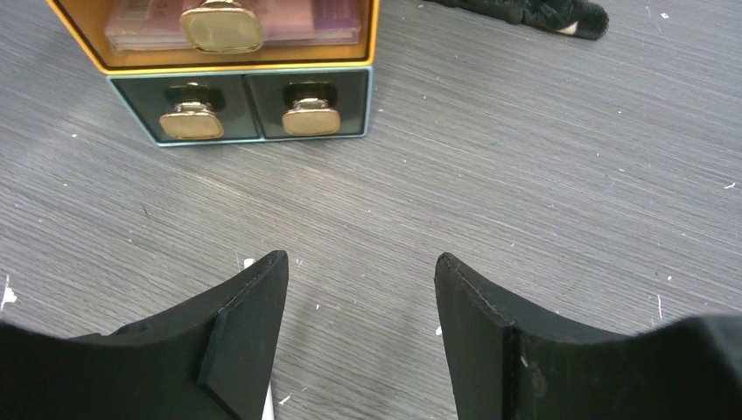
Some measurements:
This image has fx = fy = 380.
- After a left-right mirror of this image, would the gold knob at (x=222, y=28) sit in the right or left half?
- right
- Which way, right or left, is the wrong direction to pan the camera to centre the gold knob?
- right
